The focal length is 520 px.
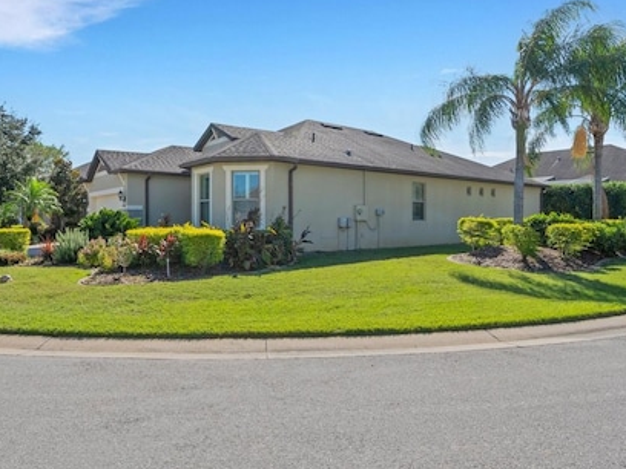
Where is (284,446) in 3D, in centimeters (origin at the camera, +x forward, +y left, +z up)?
(396, 22, -159)

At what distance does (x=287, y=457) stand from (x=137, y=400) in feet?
6.16

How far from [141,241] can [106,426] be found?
843cm

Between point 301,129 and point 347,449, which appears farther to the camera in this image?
point 301,129

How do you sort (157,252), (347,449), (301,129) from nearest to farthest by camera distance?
(347,449)
(157,252)
(301,129)

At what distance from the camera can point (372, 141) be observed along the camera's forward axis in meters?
22.9

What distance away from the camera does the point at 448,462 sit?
3733 mm

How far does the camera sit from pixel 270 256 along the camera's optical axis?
1325 cm

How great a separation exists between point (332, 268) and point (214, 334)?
5.80m

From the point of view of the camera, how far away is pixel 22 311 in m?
8.43

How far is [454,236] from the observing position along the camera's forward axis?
2198 centimetres

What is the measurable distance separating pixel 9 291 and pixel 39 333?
335 centimetres

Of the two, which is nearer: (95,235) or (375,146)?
(95,235)

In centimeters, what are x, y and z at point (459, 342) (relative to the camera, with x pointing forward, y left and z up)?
(724, -198, -146)

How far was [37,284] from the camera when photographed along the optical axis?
10.9m

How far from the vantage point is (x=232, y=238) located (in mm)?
12944

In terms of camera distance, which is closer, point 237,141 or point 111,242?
point 111,242

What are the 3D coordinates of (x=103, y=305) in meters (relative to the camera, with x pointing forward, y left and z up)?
(8.84, 3.61, -1.23)

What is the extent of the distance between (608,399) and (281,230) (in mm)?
9735

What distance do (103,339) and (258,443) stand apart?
4.09 meters

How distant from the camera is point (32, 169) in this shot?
28.3 m

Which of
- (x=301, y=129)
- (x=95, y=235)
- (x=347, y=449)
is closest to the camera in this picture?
(x=347, y=449)

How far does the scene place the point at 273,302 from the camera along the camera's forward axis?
9.14 meters
